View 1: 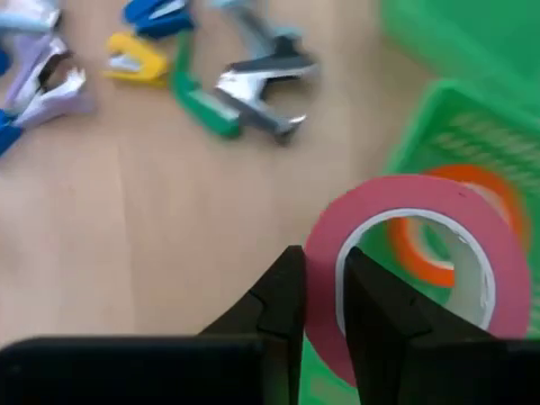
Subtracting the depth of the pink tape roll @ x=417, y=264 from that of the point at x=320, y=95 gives 3 cm.
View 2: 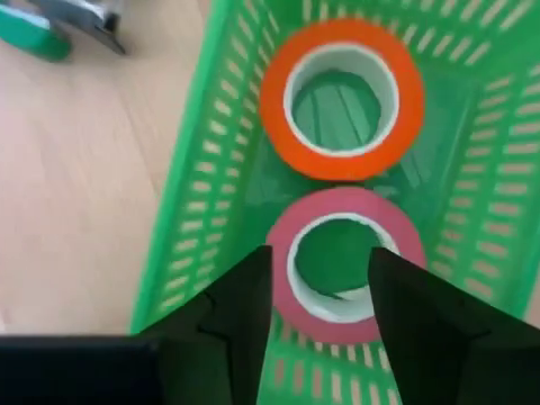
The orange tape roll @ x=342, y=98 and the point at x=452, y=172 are 6 cm apart.
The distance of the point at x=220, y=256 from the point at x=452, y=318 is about 11 cm.
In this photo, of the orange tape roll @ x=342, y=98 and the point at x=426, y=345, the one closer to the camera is the point at x=426, y=345.
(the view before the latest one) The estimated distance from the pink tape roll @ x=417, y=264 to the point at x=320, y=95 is 11 cm.
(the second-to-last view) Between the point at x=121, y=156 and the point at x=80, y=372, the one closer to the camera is the point at x=80, y=372.
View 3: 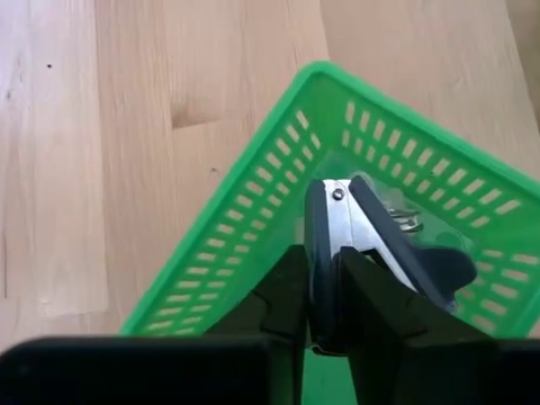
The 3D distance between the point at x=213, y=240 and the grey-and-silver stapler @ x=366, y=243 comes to 7 cm.
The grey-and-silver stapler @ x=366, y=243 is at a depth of 10 cm.
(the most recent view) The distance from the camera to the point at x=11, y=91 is 24 cm.
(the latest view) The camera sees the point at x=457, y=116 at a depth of 18 cm.
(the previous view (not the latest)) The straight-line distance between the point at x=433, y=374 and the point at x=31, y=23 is 19 cm.
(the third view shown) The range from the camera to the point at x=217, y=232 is 15 cm.
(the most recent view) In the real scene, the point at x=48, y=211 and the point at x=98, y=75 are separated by 9 cm, point to point.
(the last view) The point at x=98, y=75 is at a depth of 23 cm.
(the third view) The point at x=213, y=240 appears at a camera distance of 15 cm.
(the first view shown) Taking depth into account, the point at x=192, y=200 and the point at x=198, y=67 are 8 cm apart.
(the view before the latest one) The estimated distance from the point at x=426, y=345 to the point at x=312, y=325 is 7 cm.
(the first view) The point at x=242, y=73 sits 20 cm from the camera.
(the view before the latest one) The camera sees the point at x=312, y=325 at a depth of 13 cm.
